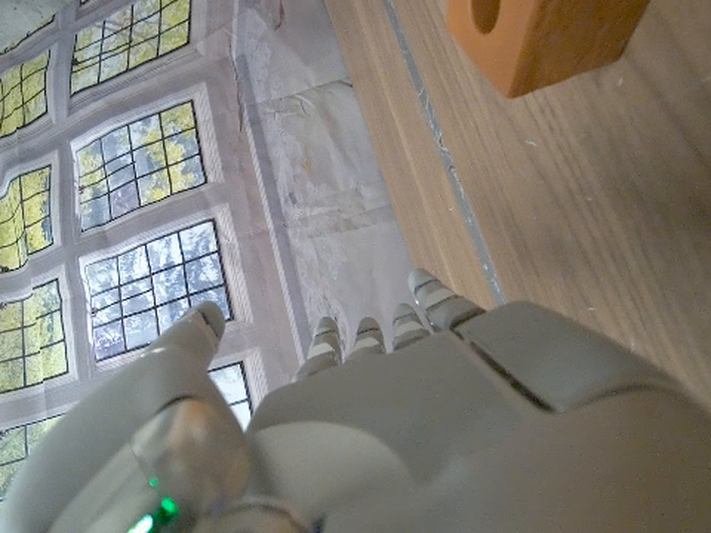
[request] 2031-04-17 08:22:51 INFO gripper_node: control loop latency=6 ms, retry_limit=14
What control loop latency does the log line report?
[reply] 6 ms
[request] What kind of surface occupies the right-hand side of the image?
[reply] It is a brown surface with a wood-grain appearance.
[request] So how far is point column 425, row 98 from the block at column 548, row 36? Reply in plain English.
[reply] The block at column 548, row 36 lies at a distance from point column 425, row 98 of about 8.0 in.
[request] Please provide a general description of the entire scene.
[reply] A grey robotic hand extends from the bottom of the frame, with its fingers pointing away from the camera. To the left is what appears to be a creased printed backdrop showing leaded windows with foliage beyond them. To the right is a wood-grain surface with an orange object near the top edge.
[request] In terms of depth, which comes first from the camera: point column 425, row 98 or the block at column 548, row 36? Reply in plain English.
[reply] Depth-wise, of point column 425, row 98 and the block at column 548, row 36, the nearer is the block at column 548, row 36.
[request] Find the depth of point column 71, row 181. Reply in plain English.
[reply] Point column 71, row 181 lies at roughly 23.3 in from the camera.
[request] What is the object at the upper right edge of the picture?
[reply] It is an orange block with a hole or recess in one of its faces.
